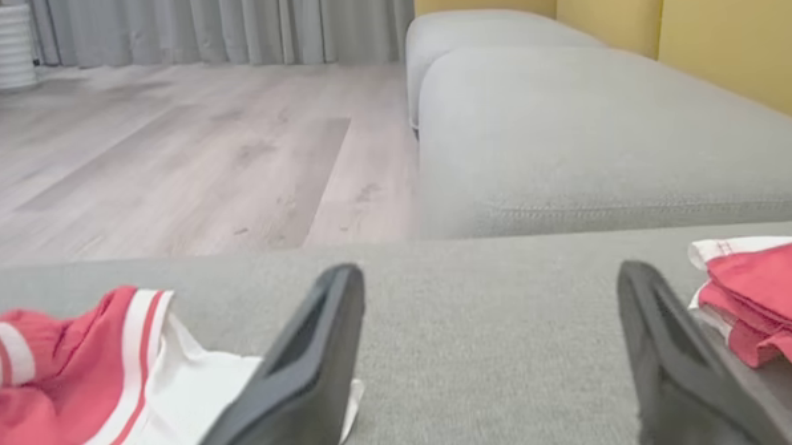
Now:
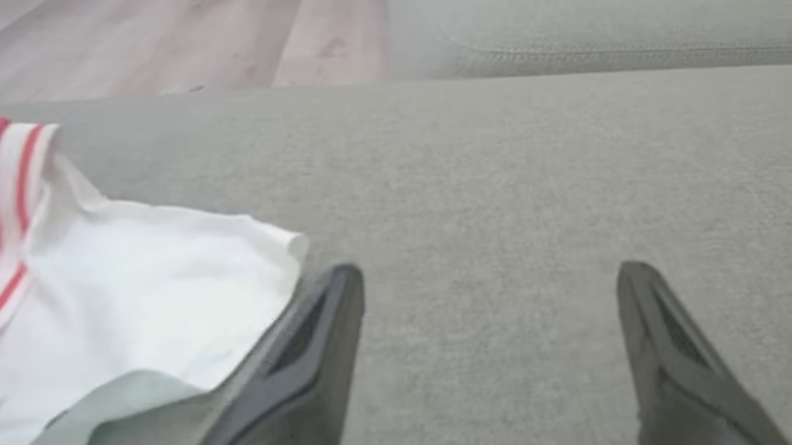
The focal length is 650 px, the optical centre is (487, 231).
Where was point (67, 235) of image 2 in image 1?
[174, 379]
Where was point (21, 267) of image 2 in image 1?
[140, 404]
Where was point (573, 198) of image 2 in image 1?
[573, 349]
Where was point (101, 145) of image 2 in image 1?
[193, 300]
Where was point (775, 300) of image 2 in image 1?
hidden
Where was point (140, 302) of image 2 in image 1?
hidden
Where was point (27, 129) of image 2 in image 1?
[150, 295]
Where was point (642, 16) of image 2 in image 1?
[643, 177]
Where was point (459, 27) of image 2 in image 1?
[483, 187]
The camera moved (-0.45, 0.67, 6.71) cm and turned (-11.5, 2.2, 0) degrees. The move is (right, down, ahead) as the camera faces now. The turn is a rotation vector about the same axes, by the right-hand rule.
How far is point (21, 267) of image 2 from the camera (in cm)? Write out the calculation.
Match in image 1: (140, 404)
Lens distortion: too large to triangulate
Depth ≈ 20.9 cm
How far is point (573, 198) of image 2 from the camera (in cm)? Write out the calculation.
Match in image 1: (573, 349)
Lens distortion: small
Corrected for the turn = (573, 349) rotated by (11.5, -2.2, 0) degrees = (546, 217)
Parallax in x = 546 - 573 = -27 px
Pixels from centre = 546 - 487 = 59 px
Depth = (focal length × move right - pixels from centre × move ahead) / parallax = (650 × (-0.45) - 59 × 6.71) / (-27) = (-292.5 - 395.89) / (-27) = -688.39 / (-27) = 25.5 cm
